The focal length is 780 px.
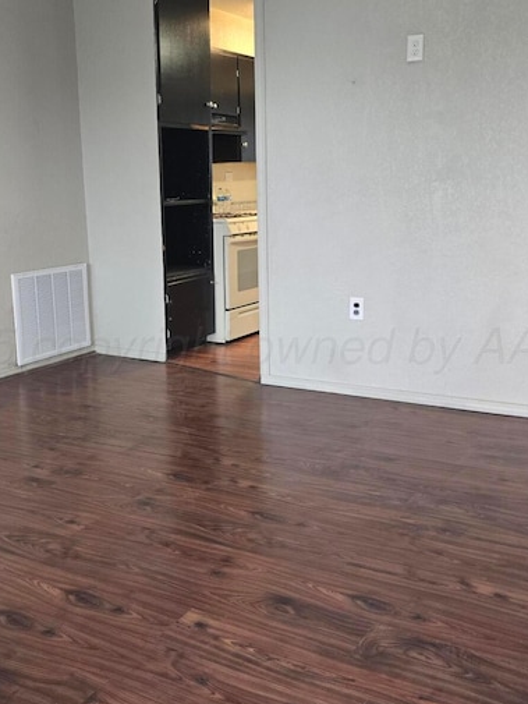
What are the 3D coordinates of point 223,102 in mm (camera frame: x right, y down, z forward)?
(-297, -1815, 5646)

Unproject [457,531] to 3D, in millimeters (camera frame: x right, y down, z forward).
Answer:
(638, 594, 2614)

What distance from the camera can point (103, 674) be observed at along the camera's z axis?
1.85 meters

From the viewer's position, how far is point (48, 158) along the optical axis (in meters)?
4.83

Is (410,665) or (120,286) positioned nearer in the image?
(410,665)

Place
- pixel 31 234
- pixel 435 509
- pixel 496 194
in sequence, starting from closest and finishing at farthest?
pixel 435 509 → pixel 496 194 → pixel 31 234

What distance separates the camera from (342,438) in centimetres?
356

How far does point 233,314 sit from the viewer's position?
221 inches

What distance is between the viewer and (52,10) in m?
4.76

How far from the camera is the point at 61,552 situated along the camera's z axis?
96.6 inches

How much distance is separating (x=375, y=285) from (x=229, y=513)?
5.79 ft

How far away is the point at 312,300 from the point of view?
4.27 m

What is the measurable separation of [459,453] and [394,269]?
109 centimetres

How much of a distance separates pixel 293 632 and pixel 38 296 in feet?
11.0

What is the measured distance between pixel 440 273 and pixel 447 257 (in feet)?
0.29

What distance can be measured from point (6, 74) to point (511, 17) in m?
2.78

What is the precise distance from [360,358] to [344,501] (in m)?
1.46

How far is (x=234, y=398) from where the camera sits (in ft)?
13.9

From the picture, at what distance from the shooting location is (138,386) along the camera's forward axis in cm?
448

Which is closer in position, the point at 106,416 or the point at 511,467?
the point at 511,467

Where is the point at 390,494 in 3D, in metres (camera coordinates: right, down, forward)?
(0.47, 0.53, 2.93)

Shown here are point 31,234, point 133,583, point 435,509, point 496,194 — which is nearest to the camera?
point 133,583

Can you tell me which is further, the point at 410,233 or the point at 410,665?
the point at 410,233
